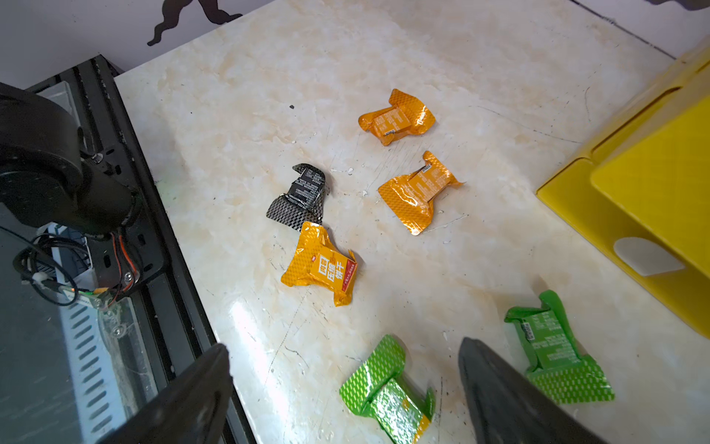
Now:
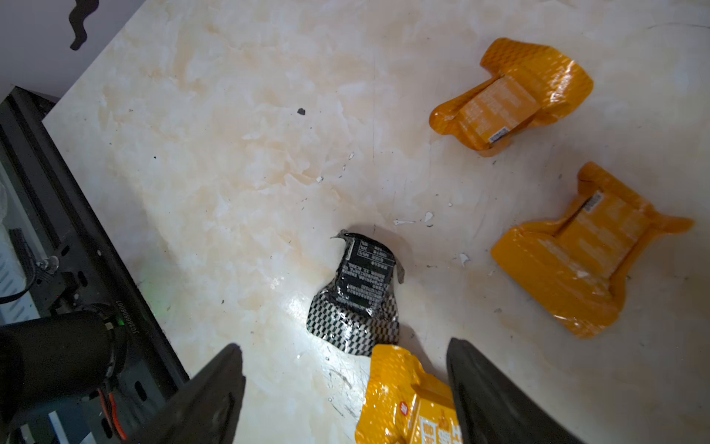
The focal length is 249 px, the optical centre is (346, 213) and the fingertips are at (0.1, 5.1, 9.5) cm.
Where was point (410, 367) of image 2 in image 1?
[321, 236]
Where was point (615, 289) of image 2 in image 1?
[430, 209]
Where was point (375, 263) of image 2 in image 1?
[314, 181]
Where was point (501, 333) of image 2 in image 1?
[376, 232]
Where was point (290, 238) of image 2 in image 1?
[268, 169]
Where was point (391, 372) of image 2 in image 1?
[310, 238]
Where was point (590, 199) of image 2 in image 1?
[425, 166]
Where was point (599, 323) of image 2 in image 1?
[422, 226]
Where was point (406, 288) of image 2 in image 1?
[330, 202]
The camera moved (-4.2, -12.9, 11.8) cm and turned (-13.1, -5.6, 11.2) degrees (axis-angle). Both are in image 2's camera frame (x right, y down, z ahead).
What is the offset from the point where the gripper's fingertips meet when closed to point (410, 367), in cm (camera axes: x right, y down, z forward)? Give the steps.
In image 1: (321, 236)
Lens distortion: small
Corrected for the turn = (321, 236) rotated by (13.1, 5.6, -11.2) degrees = (345, 181)
Parallax in y = 181 - 367 = -186 px
Pixels from centre = 181 - 213 = -32 px
Depth = (focal length * move down - pixels from centre * move ahead) / parallax = (249 * (-12.9) - (-32) * 11.8) / (-186) = (-3212.1 - (-377.6)) / (-186) = -2834.5 / (-186) = 15.2 cm
Right of the camera ≈ 3.9 cm
Down from the camera ≈ 8.8 cm
From the fingertips = (right, down, depth) - fingertips = (3.9, 8.8, 15.2) - (0.1, 5.1, 9.5) = (3.8, 3.7, 5.7) cm
Between the fingers? no
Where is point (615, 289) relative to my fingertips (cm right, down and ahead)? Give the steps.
In image 1: (430, 209)
Lens distortion: small
Corrected for the turn = (430, 209) rotated by (13.1, 5.6, -11.2) degrees = (454, 129)
Parallax in x = 454 - 615 = -161 px
Pixels from centre = 454 - 346 = 108 px
Depth = (focal length * move right - pixels from centre * move ahead) / parallax = (249 * (-4.2) - 108 * 11.8) / (-161) = (-1045.8 - 1274.4) / (-161) = -2320.2 / (-161) = 14.4 cm
Right of the camera ≈ 15.6 cm
Down from the camera ≈ 4.1 cm
From the fingertips = (right, down, depth) - fingertips = (15.6, 4.1, 14.4) - (0.1, 5.1, 9.5) = (15.5, -1.0, 4.9) cm
Between the fingers? no
